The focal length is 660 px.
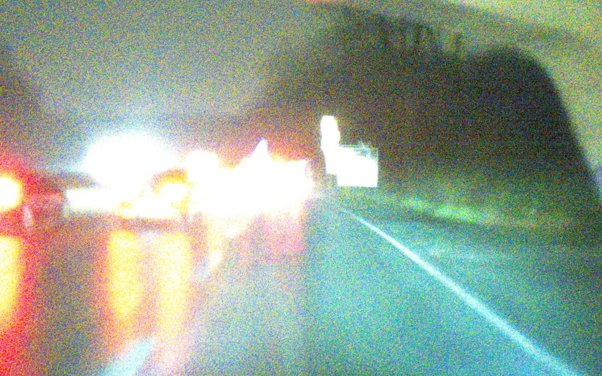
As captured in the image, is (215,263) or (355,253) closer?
(215,263)

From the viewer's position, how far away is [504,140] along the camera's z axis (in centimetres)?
2644

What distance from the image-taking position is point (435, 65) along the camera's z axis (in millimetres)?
43203

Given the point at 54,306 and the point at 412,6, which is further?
the point at 412,6

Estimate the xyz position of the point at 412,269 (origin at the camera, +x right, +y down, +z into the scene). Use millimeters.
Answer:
(1679, 1163, 9898)

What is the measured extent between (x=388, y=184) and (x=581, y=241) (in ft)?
72.2

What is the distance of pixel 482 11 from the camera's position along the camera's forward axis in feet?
48.8

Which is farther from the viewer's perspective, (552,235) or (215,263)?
(552,235)

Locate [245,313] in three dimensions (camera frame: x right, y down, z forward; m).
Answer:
(-0.57, 1.25, 6.97)

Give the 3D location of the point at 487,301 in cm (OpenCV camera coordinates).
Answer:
(212, 124, 750)

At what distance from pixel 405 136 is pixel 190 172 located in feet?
76.1

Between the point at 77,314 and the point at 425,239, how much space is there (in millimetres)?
8346

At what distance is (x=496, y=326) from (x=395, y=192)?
26.7 m

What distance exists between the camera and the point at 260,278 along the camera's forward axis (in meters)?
9.19

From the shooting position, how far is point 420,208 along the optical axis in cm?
2678

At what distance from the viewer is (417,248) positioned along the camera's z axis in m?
12.1

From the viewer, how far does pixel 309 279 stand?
898cm

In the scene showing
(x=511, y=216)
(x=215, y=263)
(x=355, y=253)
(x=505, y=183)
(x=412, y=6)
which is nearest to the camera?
(x=215, y=263)

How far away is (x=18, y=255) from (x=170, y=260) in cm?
274

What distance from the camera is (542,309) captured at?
24.2 ft

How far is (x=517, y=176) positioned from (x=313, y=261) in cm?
1497

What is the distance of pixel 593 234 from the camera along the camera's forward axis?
16792 millimetres

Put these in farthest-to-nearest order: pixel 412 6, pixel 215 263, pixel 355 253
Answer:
pixel 412 6
pixel 355 253
pixel 215 263
